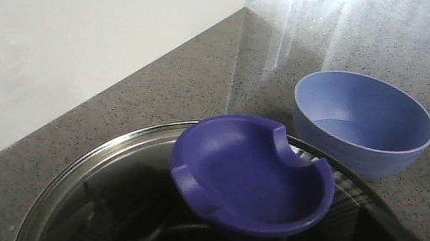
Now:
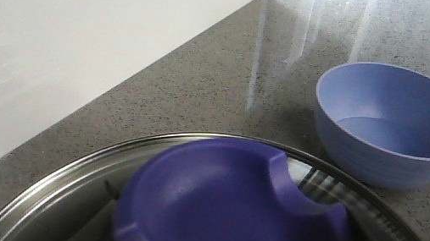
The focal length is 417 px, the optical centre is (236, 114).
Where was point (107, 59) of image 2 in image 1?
[104, 61]
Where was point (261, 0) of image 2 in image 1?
[243, 13]
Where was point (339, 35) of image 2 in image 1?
[313, 48]
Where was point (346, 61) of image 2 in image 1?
[319, 70]
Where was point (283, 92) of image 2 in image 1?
[263, 96]
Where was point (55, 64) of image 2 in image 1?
[60, 64]
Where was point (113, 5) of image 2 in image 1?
[112, 12]
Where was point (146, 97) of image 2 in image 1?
[138, 97]
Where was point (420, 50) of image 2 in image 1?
[385, 63]
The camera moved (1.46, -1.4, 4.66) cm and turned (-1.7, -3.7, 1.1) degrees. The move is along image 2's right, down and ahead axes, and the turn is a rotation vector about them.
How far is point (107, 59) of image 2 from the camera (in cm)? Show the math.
Same point in image 1: (104, 61)
Lens distortion: small
Corrected for the turn = (104, 61) rotated by (1.7, 3.7, -1.1) degrees = (132, 52)
Parallax in x = 132 - 107 = 25 px
Pixels from centre = 132 - 236 = -104 px
Depth = (focal length * move right - pixels from centre * move ahead) / parallax = (417 * 1.46 - (-104) * 4.66) / 25 = (608.82 - (-484.64)) / 25 = 1093.46 / 25 = 43.7 cm
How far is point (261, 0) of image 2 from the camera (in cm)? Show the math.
Same point in image 1: (243, 13)
Lens distortion: small
Corrected for the turn = (243, 13) rotated by (1.7, 3.7, -1.1) degrees = (268, -1)
Parallax in x = 268 - 261 = 7 px, too small to triangulate
Depth ≈ 70.8 cm
